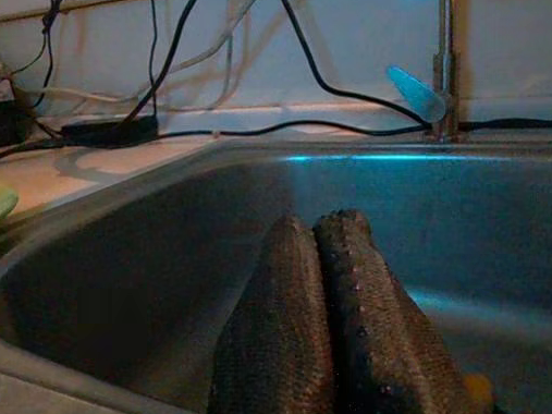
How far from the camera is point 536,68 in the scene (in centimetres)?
44.7

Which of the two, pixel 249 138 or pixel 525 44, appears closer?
pixel 525 44

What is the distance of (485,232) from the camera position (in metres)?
0.41

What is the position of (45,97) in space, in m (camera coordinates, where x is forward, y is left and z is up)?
(0.745, 0.393, 0.187)

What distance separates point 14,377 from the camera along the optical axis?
0.502ft

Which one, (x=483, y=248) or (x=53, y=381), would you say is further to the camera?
(x=483, y=248)

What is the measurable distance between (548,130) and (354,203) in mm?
211

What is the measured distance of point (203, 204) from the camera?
45.5 centimetres

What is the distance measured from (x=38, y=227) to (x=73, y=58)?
0.47 metres

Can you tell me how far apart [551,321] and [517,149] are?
16.2cm

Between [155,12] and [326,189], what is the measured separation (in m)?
0.35

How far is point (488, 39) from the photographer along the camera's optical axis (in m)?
0.46

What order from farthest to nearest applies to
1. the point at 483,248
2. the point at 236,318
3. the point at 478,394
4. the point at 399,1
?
the point at 399,1, the point at 483,248, the point at 478,394, the point at 236,318

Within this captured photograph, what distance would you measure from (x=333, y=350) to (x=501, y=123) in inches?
18.77

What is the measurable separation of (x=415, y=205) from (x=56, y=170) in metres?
0.41

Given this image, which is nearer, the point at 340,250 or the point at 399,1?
the point at 340,250

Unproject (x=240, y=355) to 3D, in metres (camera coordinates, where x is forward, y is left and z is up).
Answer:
(0.063, 0.005, -0.021)

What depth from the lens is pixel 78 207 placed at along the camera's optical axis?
14.00 inches

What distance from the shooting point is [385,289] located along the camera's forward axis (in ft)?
0.23

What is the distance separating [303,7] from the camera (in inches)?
20.41

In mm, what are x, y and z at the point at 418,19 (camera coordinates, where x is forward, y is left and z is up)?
(471, -158, 208)

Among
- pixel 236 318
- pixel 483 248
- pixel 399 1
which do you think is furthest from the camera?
pixel 399 1

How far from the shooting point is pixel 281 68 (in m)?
0.56
